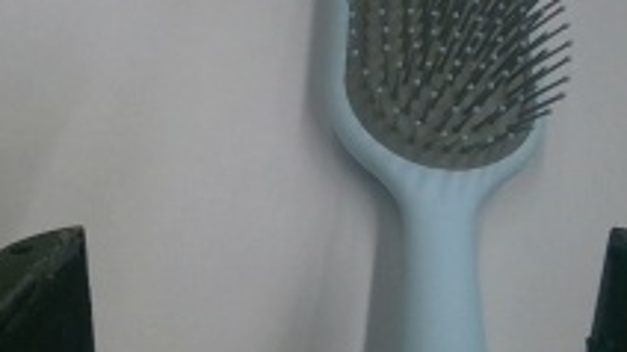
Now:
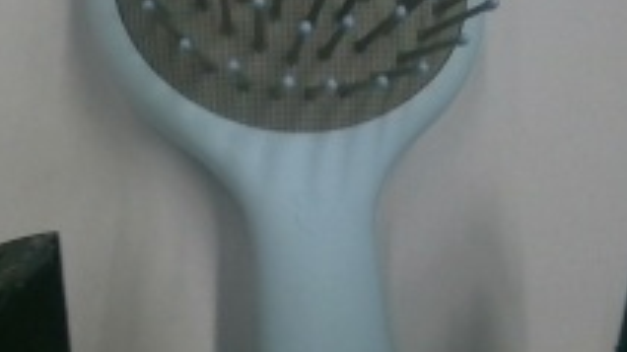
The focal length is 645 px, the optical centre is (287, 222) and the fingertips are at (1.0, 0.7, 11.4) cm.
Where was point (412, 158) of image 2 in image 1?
[498, 200]
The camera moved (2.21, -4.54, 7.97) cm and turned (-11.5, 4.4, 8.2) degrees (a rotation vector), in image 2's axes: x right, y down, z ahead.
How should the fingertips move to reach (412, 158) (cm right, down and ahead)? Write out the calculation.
In image 1: (498, 200)
Lens distortion: small
Without the rotation = (498, 200) rotated by (11.5, -4.4, -8.2) degrees = (436, 43)
Parallax in y = 43 − 158 = -115 px
Pixels from centre = 43 − 222 = -179 px
Depth = (focal length × move down − pixels from centre × move ahead) ÷ parallax = (645 × (-4.54) − (-179) × 7.97) ÷ (-115) = (-2928.3 − (-1426.63)) ÷ (-115) = -1501.67 ÷ (-115) = 13.1 cm
Right of the camera = (x − centre x) × depth ÷ focal length = (412 − 287) × 13.1 ÷ 645 = 2.5 cm
Down from the camera = (y − centre y) × depth ÷ focal length = (158 − 222) × 13.1 ÷ 645 = -1.3 cm
From the fingertips = (right, down, depth) − fingertips = (2.5, -1.3, 13.1) − (1.0, 0.7, 11.4) = (1.5, -2.0, 1.7) cm
Would the fingertips close on that exact spot? no
